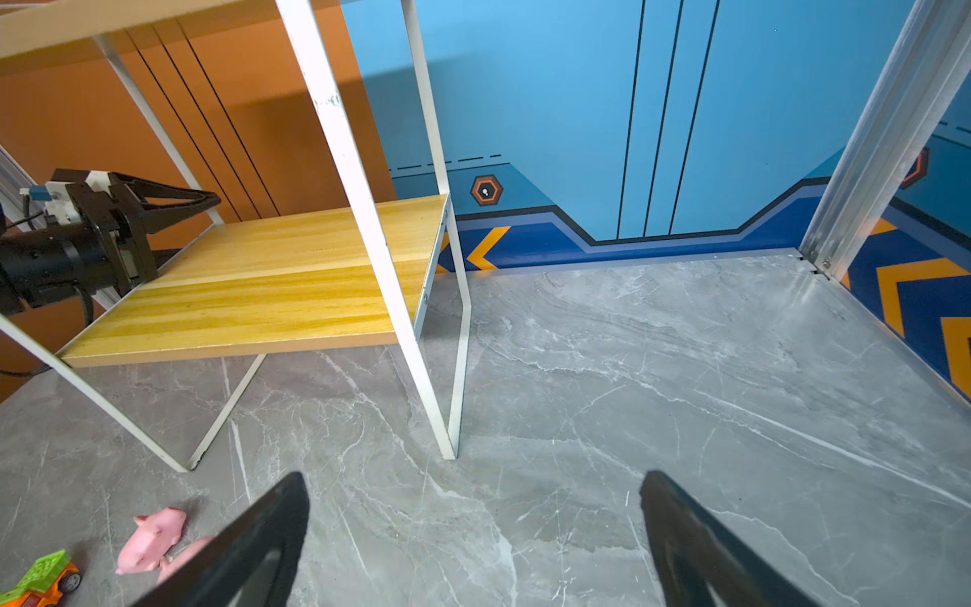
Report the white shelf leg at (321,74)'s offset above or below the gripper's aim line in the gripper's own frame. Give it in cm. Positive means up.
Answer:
10.0
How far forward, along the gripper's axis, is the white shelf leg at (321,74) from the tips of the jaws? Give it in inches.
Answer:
4.2
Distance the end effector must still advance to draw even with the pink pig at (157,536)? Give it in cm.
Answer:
11.3
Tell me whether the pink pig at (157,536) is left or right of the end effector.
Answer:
left
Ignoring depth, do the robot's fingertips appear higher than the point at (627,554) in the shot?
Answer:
yes
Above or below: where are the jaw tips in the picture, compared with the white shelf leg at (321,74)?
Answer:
below
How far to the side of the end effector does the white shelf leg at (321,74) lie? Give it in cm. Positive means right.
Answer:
-6.2
